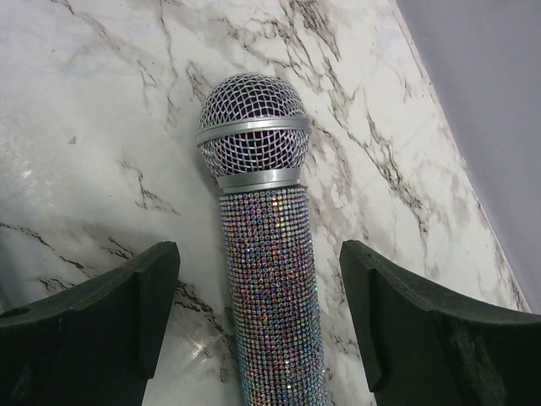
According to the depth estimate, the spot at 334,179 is 21 cm from the camera.
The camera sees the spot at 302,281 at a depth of 14 cm.
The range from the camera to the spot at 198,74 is 17 cm.
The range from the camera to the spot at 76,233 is 14 cm.
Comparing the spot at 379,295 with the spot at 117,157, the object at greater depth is the spot at 117,157.
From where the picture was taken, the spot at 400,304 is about 8 cm away.
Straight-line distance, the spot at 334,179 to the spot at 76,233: 14 cm.
